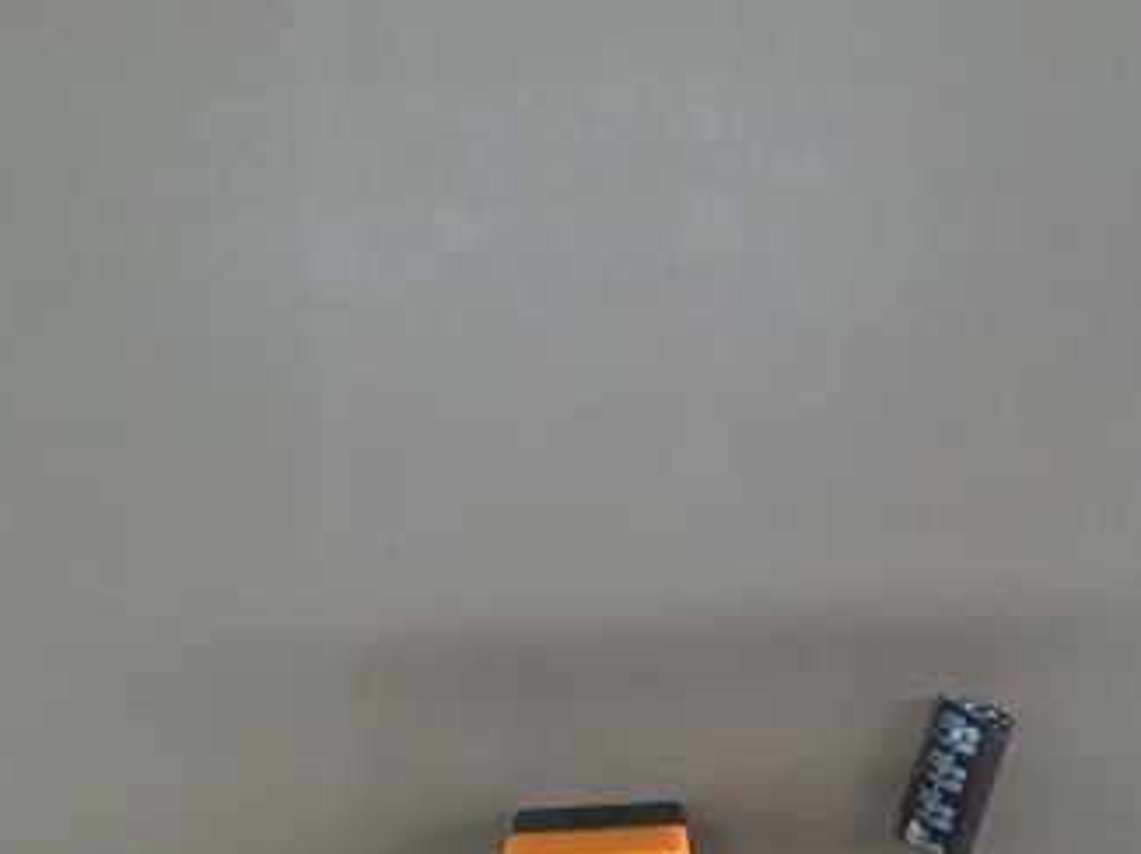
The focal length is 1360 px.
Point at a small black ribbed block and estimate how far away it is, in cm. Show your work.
Pixel: (953, 778)
Endpoints: (930, 853), (976, 706)
Apparent span = √((976 − 930)² + (853 − 706)²) = 154 px
Actual span ≈ 6.2 cm
Depth = focal length × actual span / apparent span = 1360 × 6.2 / 154 = 54.8 cm
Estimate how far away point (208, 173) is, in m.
0.532
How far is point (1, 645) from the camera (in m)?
0.558
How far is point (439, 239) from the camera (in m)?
0.536
